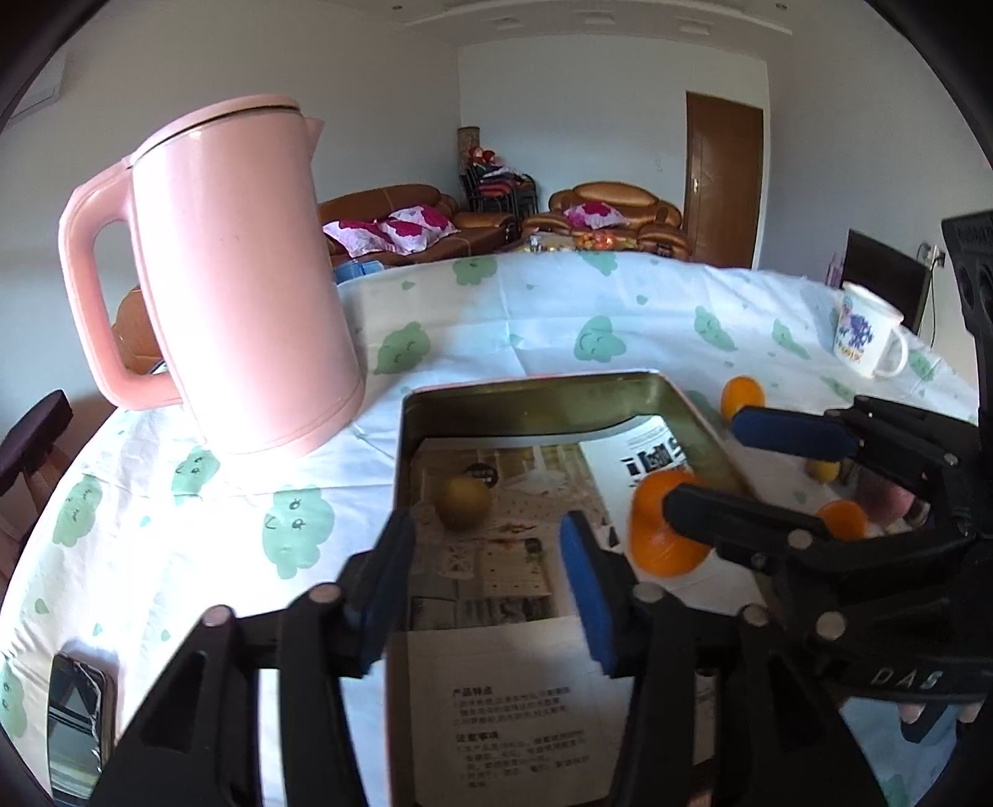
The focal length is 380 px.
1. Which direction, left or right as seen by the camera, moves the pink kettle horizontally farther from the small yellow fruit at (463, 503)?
left
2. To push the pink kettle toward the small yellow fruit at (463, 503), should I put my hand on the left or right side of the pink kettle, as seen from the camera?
left
